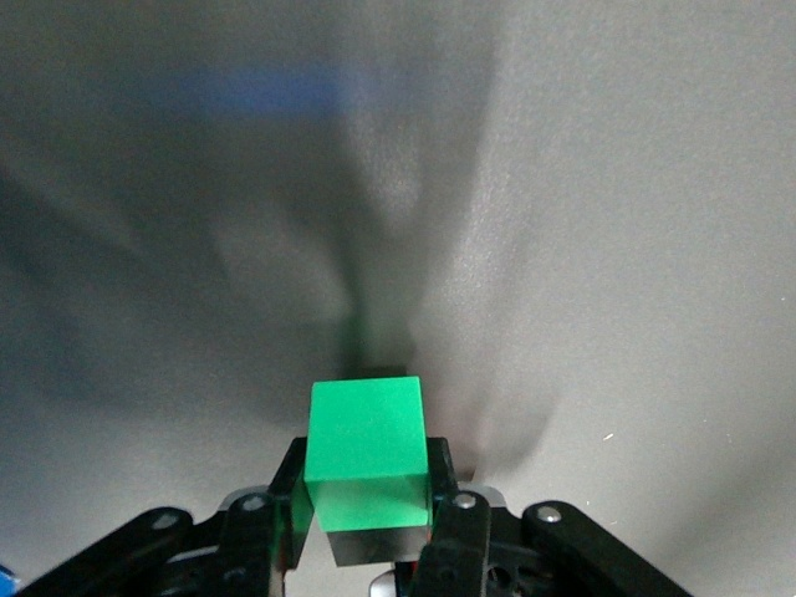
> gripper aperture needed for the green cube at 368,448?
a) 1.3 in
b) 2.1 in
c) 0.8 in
a) 1.3 in
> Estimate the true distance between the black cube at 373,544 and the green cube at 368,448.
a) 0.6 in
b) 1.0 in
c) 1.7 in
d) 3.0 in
c) 1.7 in
